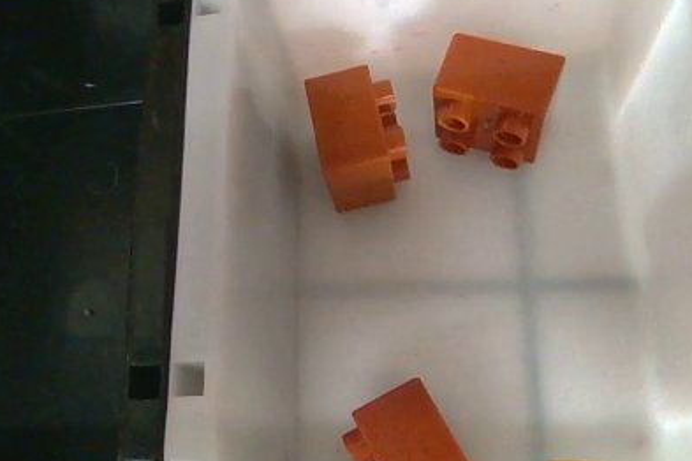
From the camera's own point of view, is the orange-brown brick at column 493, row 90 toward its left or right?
right

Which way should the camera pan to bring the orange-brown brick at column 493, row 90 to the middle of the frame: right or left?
right

